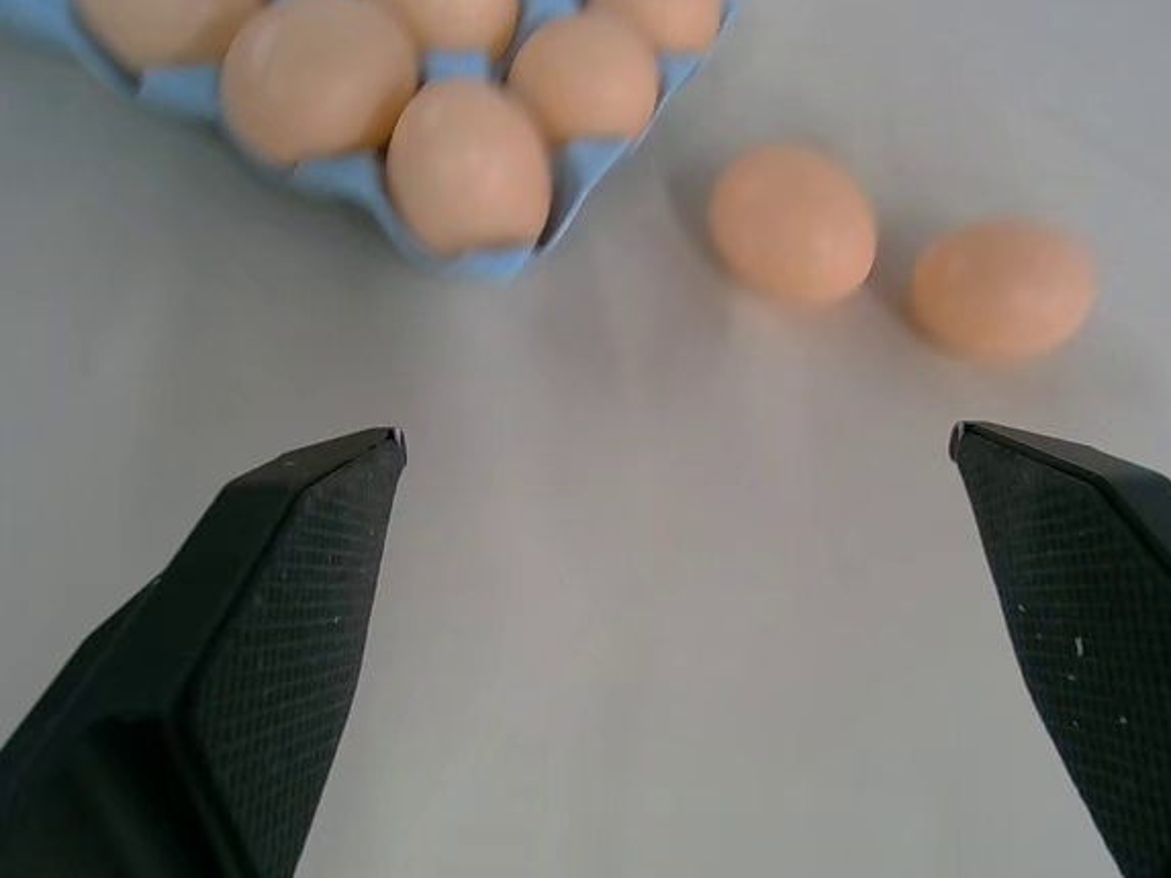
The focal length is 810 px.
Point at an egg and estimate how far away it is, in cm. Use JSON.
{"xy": [1002, 286], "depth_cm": 19.1}
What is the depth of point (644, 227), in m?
0.215
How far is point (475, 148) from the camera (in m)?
0.176
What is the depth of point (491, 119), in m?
0.179
